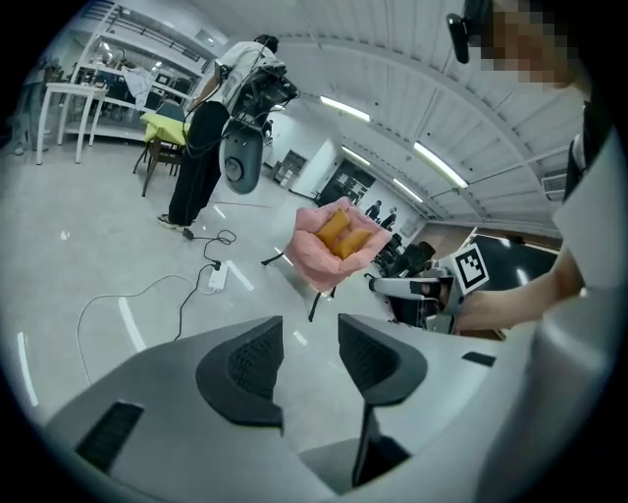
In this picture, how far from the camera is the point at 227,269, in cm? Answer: 91.5 cm
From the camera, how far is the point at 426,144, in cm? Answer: 230.1 cm
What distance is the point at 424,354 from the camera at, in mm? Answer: 45 mm
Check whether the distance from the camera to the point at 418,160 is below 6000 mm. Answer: yes
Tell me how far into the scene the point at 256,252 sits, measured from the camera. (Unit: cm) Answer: 131.5 cm
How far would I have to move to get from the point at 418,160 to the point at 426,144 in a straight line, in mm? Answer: 858 mm
